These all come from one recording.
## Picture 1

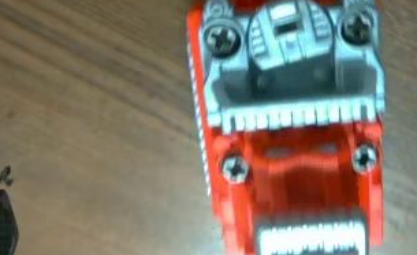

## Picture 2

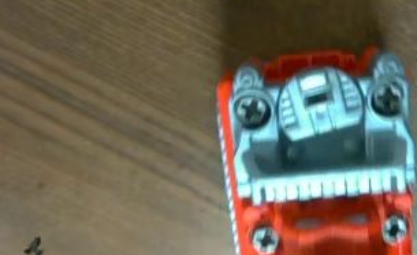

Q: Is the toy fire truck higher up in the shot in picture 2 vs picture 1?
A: No.
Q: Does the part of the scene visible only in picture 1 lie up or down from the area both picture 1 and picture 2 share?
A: Down.
